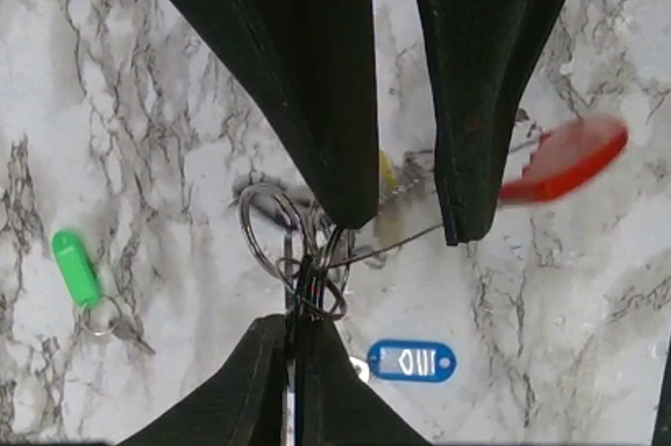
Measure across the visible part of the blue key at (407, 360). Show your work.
Physical size: about 5.0 cm
Edges: (366, 358), (456, 363)
Size in pixels = sqrt((456 - 366)^2 + (363 - 358)^2) = 90 px
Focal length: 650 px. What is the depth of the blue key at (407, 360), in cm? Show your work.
Depth = focal length * physical size / size in pixels = 650 * 5.0 / 90 = 36.1 cm
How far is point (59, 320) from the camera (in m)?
0.392
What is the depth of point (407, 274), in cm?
35.5
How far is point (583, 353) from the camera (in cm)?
34.5
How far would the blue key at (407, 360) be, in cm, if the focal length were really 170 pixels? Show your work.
Depth = focal length * physical size / size in pixels = 170 * 5.0 / 90 = 9.4 cm
